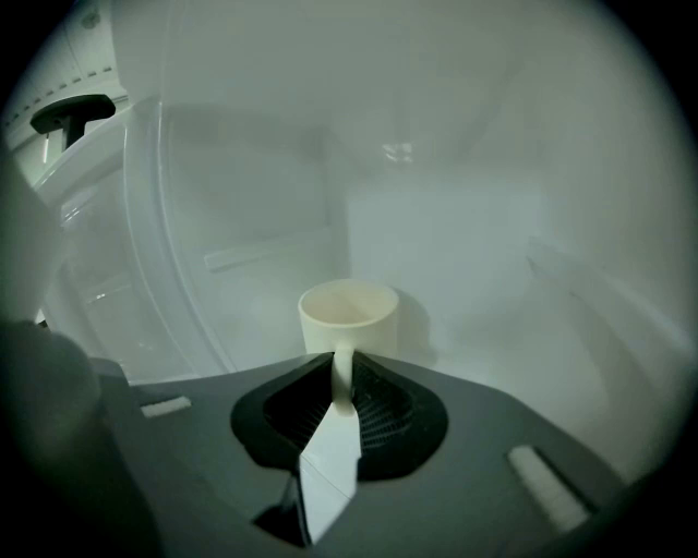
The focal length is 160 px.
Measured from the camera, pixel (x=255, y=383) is 64 mm away.
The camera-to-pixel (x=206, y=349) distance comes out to 127 mm.
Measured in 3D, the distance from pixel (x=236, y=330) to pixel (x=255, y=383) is 98 mm.
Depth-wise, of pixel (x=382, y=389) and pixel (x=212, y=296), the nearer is pixel (x=382, y=389).
